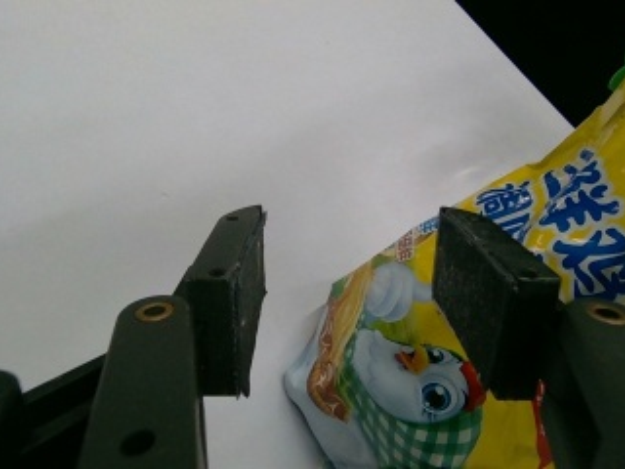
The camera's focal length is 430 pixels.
Looking through the camera, the bag near x=579, y=243 is about 12.8 cm away.
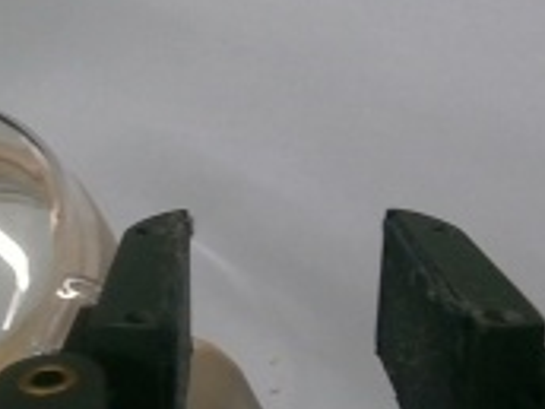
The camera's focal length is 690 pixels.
Looking through the camera, the spot at x=343, y=274 is about 23.5 cm away.
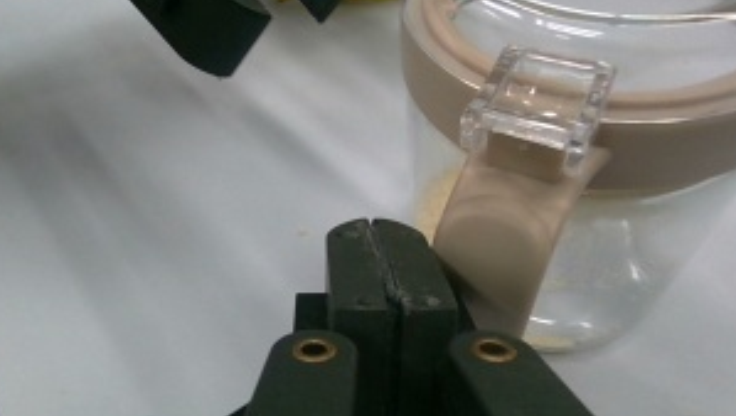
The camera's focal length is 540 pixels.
Looking through the camera, the spot at x=417, y=323 is about 7.3 cm away.
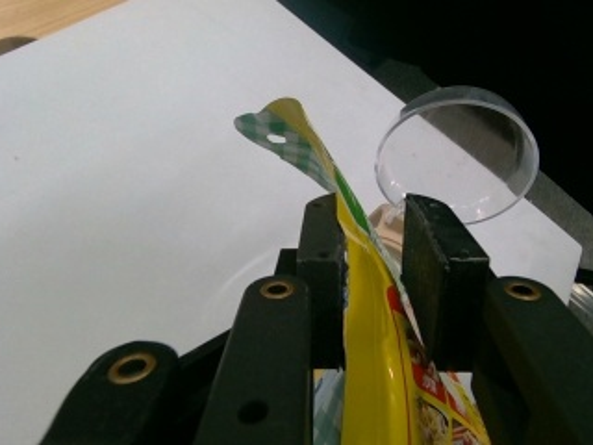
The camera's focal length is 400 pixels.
Looking through the camera, the spot at x=19, y=308 is about 25.1 cm away.
